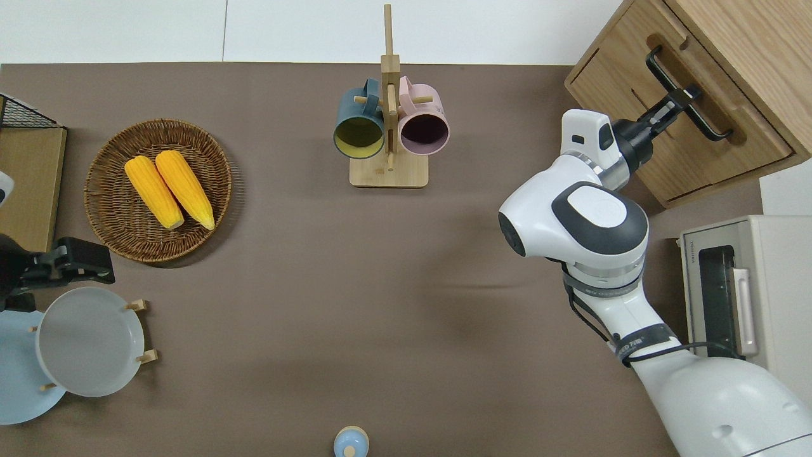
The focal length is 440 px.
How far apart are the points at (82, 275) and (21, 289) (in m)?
0.050
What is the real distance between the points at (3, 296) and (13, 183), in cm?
10.8
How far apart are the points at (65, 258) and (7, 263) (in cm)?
4.2
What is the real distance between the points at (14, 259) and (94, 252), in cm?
7.6
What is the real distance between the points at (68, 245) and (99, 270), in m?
0.049
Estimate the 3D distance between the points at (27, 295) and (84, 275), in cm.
10.4
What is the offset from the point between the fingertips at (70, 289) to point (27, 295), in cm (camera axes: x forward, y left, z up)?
-1.1, 4.1, -0.6
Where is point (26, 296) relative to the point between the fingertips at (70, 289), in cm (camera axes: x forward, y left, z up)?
-1.3, 4.1, -0.7
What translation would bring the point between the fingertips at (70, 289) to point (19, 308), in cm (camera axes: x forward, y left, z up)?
-2.9, 3.5, -1.8
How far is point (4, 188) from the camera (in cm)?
36.2
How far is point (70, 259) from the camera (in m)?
0.429
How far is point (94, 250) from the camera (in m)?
0.467
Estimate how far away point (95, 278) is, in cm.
48.9
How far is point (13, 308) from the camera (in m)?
0.482
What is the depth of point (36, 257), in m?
0.429
